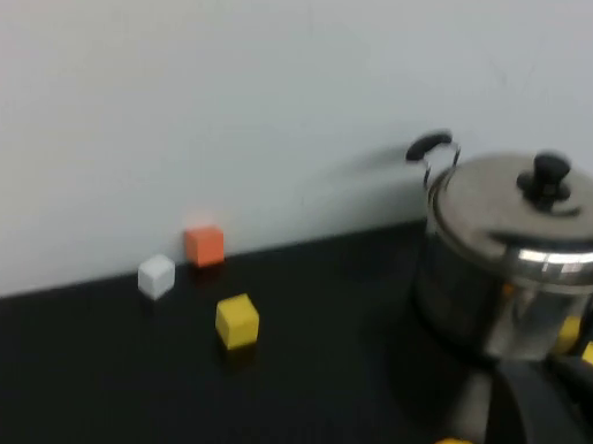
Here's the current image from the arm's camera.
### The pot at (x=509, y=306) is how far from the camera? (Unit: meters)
About 0.722 m

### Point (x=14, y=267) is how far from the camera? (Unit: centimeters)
About 76.6 cm

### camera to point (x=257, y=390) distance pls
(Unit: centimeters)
About 70.6 cm

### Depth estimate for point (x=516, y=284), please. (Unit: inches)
About 27.6 in

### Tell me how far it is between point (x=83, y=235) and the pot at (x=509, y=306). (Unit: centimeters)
About 46.8 cm

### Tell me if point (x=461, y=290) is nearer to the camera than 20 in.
No

